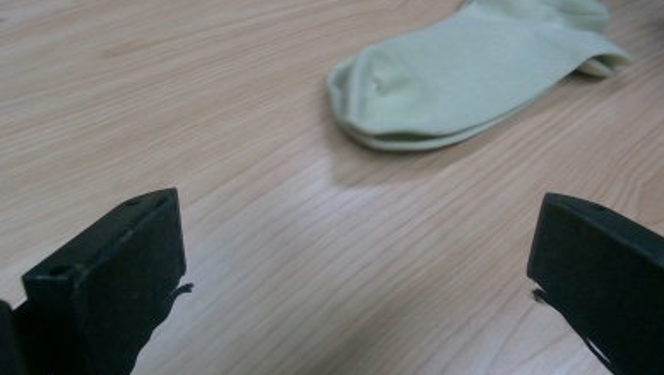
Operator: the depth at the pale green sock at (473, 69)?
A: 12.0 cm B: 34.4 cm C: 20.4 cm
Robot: C
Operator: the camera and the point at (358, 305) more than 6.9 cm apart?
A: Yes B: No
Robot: A
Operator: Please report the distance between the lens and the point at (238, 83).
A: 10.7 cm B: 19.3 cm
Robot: B
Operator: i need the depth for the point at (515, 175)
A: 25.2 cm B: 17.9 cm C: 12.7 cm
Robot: B
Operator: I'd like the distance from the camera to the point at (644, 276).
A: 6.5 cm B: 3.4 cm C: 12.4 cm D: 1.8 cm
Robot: A
